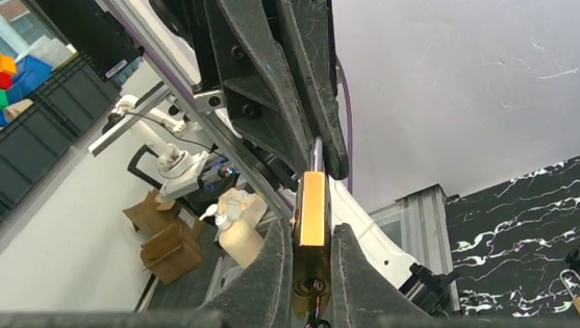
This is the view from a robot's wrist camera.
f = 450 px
<question>Is the camera more than 100 cm away from pixel 564,209? Answer yes or no.</question>
<answer>no</answer>
<question>Is the camera more than 170 cm away from pixel 496,186? Answer yes or no.</question>
<answer>no</answer>
<question>Is the camera more than 200 cm away from pixel 64,145? Answer yes or no.</question>
<answer>yes</answer>
